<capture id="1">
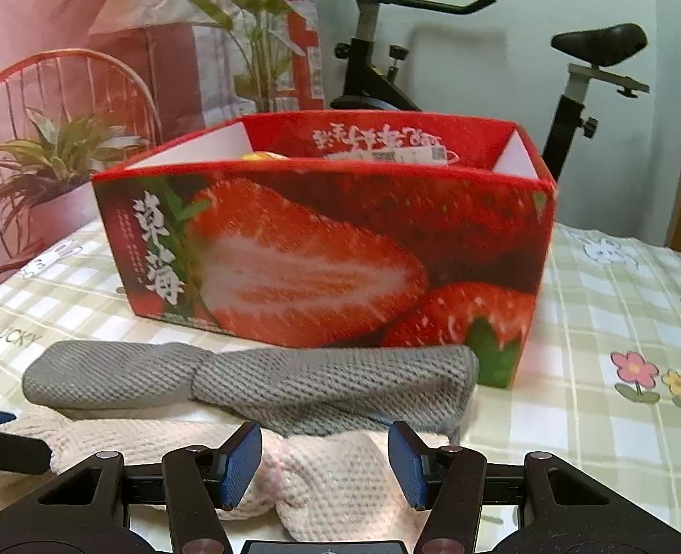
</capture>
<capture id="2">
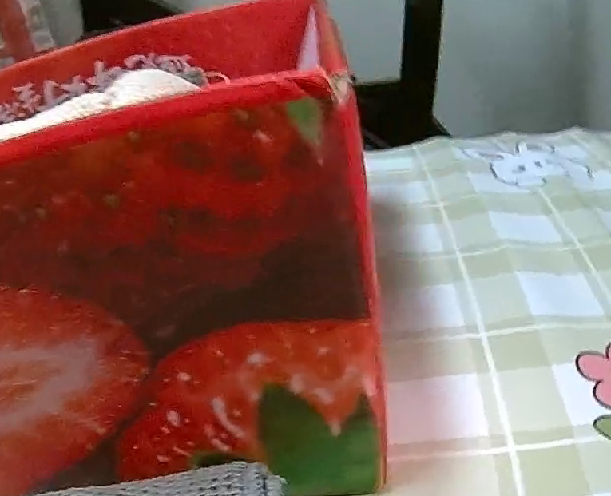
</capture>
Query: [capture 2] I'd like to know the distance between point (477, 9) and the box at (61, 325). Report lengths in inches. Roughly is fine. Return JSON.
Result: {"estimate_in": 47}
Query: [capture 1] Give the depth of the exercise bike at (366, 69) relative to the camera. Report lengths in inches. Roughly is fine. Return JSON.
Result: {"estimate_in": 42}
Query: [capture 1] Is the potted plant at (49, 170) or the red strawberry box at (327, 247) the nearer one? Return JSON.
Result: {"estimate": "red strawberry box"}
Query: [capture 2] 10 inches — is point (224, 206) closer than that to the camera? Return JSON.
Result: {"estimate": true}
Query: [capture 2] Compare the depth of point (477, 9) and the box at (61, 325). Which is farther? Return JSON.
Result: {"estimate": "point (477, 9)"}
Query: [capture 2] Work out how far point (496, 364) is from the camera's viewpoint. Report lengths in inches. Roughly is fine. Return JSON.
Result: {"estimate_in": 9}
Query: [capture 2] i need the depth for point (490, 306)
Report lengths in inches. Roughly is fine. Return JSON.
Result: {"estimate_in": 10}
